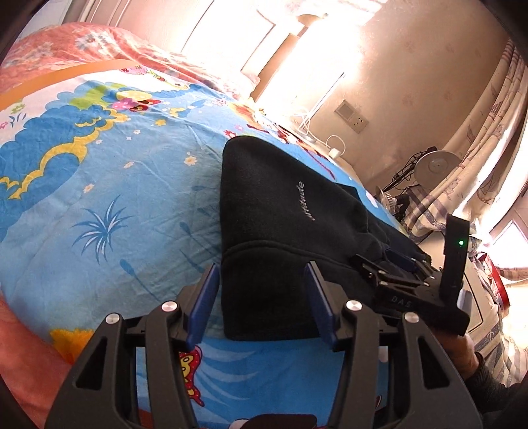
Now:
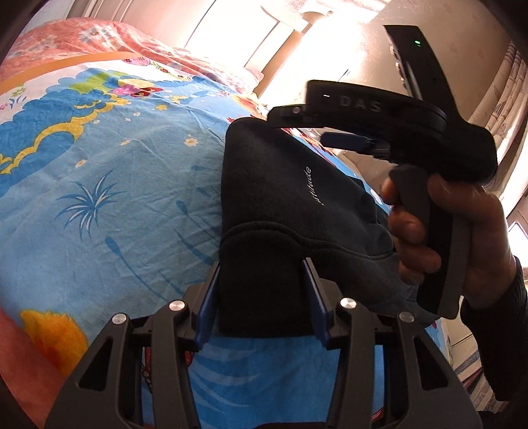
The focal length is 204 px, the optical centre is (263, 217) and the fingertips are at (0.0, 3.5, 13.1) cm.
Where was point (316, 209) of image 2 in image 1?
[307, 225]
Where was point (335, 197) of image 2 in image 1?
[327, 210]
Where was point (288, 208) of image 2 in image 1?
[280, 228]
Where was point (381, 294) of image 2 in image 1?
[369, 301]
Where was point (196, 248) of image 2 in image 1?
[199, 266]
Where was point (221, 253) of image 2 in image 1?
[223, 270]
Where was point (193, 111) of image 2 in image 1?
[191, 126]
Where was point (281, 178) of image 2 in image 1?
[274, 198]
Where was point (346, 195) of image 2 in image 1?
[337, 206]
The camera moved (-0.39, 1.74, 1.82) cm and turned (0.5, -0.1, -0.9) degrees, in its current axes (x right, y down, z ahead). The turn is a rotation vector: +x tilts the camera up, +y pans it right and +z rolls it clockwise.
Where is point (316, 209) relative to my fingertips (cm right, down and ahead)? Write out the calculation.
Same point in image 1: (307, 225)
Lens distortion: small
With the camera's turn undone = (307, 225) rotated by (-0.5, 0.1, 0.9) degrees = (307, 227)
Disparity in y = 227 − 209 = 18 px
Pixels from centre = 227 − 217 = 10 px
Depth = (focal length × move down − pixels from centre × move ahead) ÷ disparity = (204 × 1.74 − 10 × 1.82) ÷ 18 = (354.96 − 18.2) ÷ 18 = 336.76 ÷ 18 = 18.7 cm
Right of the camera = (x − centre x) × depth ÷ focal length = (316 − 263) × 18.7 ÷ 204 = 4.9 cm
Down from the camera = (y − centre y) × depth ÷ focal length = (209 − 217) × 18.7 ÷ 204 = -0.7 cm
Offset = (right, down, depth) − fingertips = (4.9, -0.7, 18.7) − (0.0, 3.5, 13.1) = (4.9, -4.2, 5.6) cm
Is that point where the fingertips would close? no
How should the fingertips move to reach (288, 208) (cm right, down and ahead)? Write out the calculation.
Same point in image 1: (280, 228)
Lens distortion: small
With the camera's turn undone = (280, 228) rotated by (-0.5, 0.1, 0.9) degrees = (280, 230)
Disparity in y = 230 − 208 = 22 px
Pixels from centre = 230 − 217 = 13 px
Depth = (focal length × move down − pixels from centre × move ahead) ÷ disparity = (204 × 1.74 − 13 × 1.82) ÷ 22 = (354.96 − 23.66) ÷ 22 = 331.3 ÷ 22 = 15.1 cm
Right of the camera = (x − centre x) × depth ÷ focal length = (288 − 263) × 15.1 ÷ 204 = 1.9 cm
Down from the camera = (y − centre y) × depth ÷ focal length = (208 − 217) × 15.1 ÷ 204 = -0.7 cm
Offset = (right, down, depth) − fingertips = (1.9, -0.7, 15.1) − (0.0, 3.5, 13.1) = (1.9, -4.2, 2.0) cm
Is that point where the fingertips would close? no
